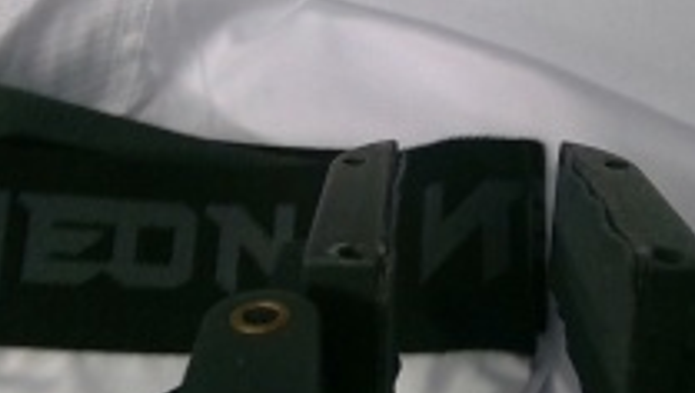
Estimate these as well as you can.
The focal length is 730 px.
Looking through the camera, the spot at pixel [307, 141] is about 17 centimetres away.
The vector from the spot at pixel [470, 54] to the spot at pixel [307, 141] has a length of 4 centimetres.
Weighing the spot at pixel [297, 134] against the spot at pixel [443, 204] for camera distance, the nearer is the spot at pixel [443, 204].
Ranking the spot at pixel [231, 84] and the spot at pixel [530, 4] by depth, the farther comes out as the spot at pixel [231, 84].
